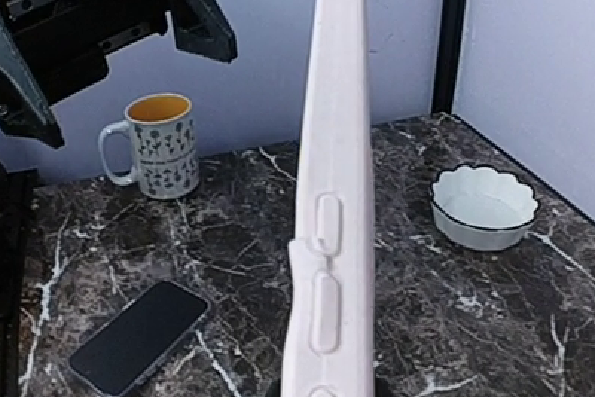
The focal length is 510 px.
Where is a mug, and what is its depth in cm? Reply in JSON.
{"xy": [156, 125], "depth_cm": 59.1}
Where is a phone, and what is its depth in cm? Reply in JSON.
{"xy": [121, 356], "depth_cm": 41.7}
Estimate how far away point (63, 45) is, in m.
0.250
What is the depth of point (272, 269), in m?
0.549
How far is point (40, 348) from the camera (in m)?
0.422
